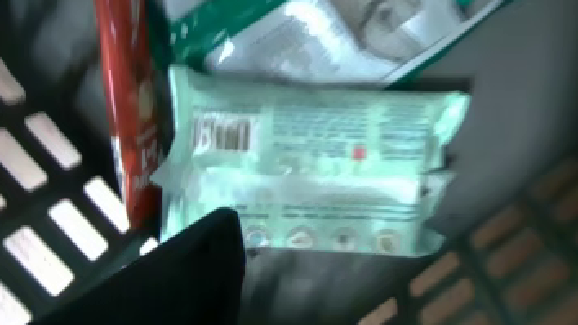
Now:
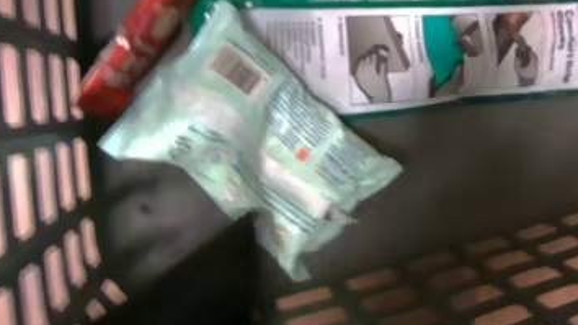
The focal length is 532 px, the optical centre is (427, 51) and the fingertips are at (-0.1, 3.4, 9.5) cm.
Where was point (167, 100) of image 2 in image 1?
[180, 197]
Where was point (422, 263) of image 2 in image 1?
[542, 183]
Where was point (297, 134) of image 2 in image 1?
[338, 139]
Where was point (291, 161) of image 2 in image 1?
[352, 167]
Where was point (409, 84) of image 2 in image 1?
[432, 21]
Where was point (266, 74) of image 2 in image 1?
[254, 116]
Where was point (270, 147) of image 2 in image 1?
[322, 169]
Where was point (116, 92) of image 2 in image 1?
[148, 192]
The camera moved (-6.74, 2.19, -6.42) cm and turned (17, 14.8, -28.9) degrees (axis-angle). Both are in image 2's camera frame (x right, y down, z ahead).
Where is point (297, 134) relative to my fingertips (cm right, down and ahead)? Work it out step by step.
Match in image 1: (338, 139)
Lens distortion: small
With the camera's turn undone = (338, 139) rotated by (-17, -14.8, 28.9) degrees = (94, 220)
Parallax in x = 94 − 297 = -203 px
Pixels from centre = 94 − 427 = -333 px
Depth = (focal length × move right − pixels from centre × move ahead) ÷ parallax = (532 × (-6.74) − (-333) × (-6.42)) ÷ (-203) = (-3585.68 − 2137.86) ÷ (-203) = -5723.54 ÷ (-203) = 28.2 cm
Right of the camera = (x − centre x) × depth ÷ focal length = (297 − 427) × 28.2 ÷ 532 = -6.9 cm
Down from the camera = (y − centre y) × depth ÷ focal length = (134 − 51) × 28.2 ÷ 532 = 4.4 cm
Offset = (right, down, depth) − fingertips = (-6.9, 4.4, 28.2) − (-0.1, 3.4, 9.5) = (-6.8, 1.0, 18.7) cm
Would the fingertips close on that exact spot? no
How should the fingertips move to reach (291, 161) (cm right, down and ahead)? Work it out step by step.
Match in image 1: (352, 167)
Lens distortion: small
With the camera's turn undone = (352, 167) rotated by (-17, -14.8, 28.9) degrees = (88, 260)
Parallax in x = 88 − 291 = -203 px
Pixels from centre = 88 − 427 = -339 px
Depth = (focal length × move right − pixels from centre × move ahead) ÷ parallax = (532 × (-6.74) − (-339) × (-6.42)) ÷ (-203) = (-3585.68 − 2176.38) ÷ (-203) = -5762.06 ÷ (-203) = 28.4 cm
Right of the camera = (x − centre x) × depth ÷ focal length = (291 − 427) × 28.4 ÷ 532 = -7.3 cm
Down from the camera = (y − centre y) × depth ÷ focal length = (161 − 51) × 28.4 ÷ 532 = 5.9 cm
Offset = (right, down, depth) − fingertips = (-7.3, 5.9, 28.4) − (-0.1, 3.4, 9.5) = (-7.2, 2.5, 18.9) cm
Would the fingertips close on that exact spot? no
